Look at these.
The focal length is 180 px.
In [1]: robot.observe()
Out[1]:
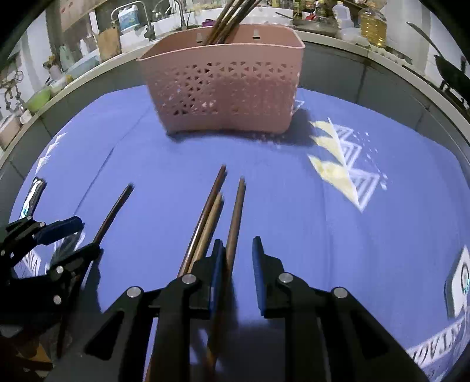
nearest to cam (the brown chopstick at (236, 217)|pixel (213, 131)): the brown chopstick at (236, 217)
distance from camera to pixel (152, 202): 15.3 cm
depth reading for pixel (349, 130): 19.9 cm
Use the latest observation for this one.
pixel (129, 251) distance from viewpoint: 13.0 cm
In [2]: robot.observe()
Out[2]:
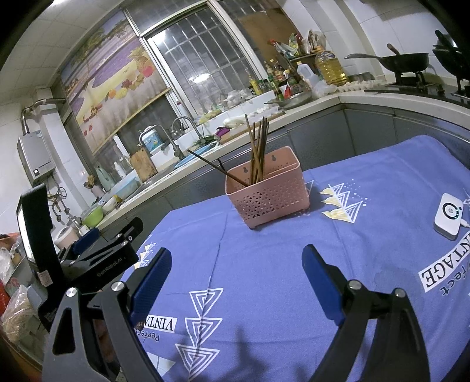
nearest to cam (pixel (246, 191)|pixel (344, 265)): pixel (344, 265)
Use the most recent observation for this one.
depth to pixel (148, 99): 122.0 cm
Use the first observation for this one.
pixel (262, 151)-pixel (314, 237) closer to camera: pixel (314, 237)
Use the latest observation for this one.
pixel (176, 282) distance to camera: 38.1 cm
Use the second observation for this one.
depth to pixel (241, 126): 102.5 cm
